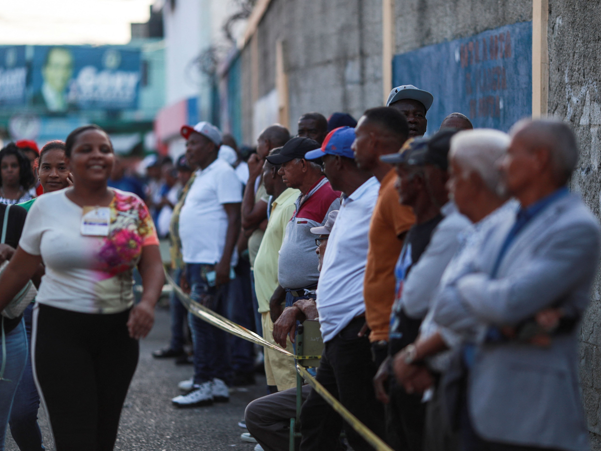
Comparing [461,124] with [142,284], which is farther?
[461,124]

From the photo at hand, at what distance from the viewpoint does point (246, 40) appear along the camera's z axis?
16.8 meters

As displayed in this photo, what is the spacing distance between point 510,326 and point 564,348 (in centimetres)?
21

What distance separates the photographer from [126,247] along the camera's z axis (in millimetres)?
3823

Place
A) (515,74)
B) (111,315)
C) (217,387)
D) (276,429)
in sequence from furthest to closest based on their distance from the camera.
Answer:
1. (217,387)
2. (515,74)
3. (276,429)
4. (111,315)

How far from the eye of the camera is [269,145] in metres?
7.23

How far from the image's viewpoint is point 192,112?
30217 millimetres

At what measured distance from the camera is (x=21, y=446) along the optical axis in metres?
4.91

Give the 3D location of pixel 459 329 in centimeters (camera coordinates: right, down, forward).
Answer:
(52, 34, 261)

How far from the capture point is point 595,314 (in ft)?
16.1

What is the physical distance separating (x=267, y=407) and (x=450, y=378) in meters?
2.29

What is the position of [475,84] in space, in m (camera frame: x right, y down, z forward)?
(1.41, -1.14, 6.49)

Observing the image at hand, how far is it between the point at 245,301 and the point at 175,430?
2.05 metres

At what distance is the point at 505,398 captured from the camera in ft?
8.28

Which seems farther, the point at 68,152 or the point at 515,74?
the point at 515,74

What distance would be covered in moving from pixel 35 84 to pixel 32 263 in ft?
151

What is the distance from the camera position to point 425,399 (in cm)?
310

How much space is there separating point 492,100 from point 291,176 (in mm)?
1813

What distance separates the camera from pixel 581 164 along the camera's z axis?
5.01 m

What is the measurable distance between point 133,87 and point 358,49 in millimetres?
42565

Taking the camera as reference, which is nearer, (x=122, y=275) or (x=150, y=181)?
(x=122, y=275)

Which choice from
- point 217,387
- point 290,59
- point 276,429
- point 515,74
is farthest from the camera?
point 290,59

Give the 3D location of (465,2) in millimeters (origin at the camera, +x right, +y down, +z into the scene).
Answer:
(1368, -1850, 6671)
